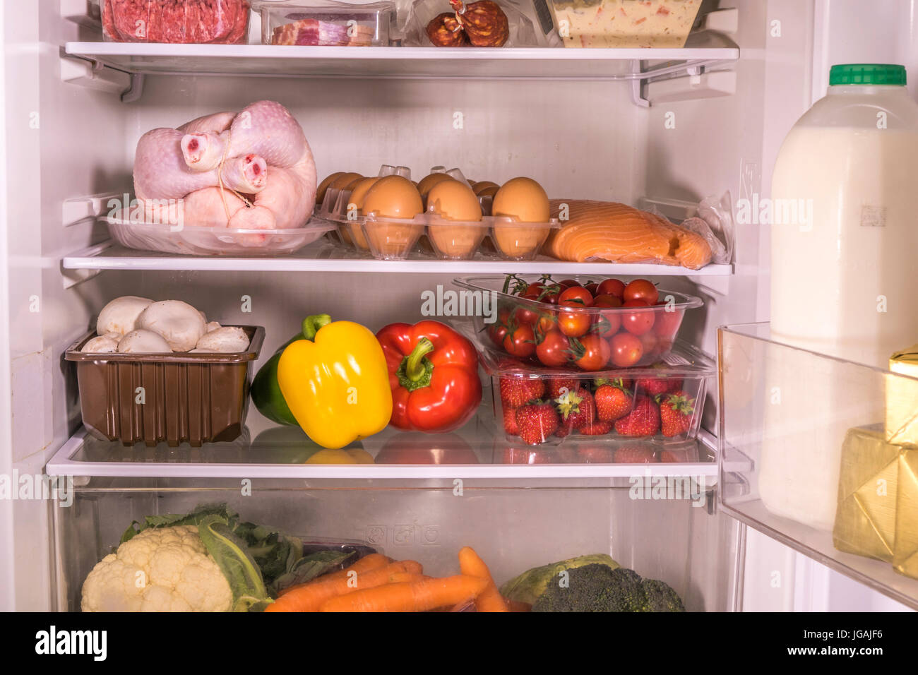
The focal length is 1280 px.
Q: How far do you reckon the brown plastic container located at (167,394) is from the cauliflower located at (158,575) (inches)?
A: About 5.3 inches
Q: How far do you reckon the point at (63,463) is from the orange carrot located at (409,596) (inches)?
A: About 10.9 inches
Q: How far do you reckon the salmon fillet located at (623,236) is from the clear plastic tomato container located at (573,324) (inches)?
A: About 3.1 inches
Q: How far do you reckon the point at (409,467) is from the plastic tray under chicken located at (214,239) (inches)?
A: About 8.9 inches
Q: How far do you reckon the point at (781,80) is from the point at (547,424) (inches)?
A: About 12.0 inches
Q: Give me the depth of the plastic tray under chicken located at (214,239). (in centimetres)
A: About 96.7 centimetres
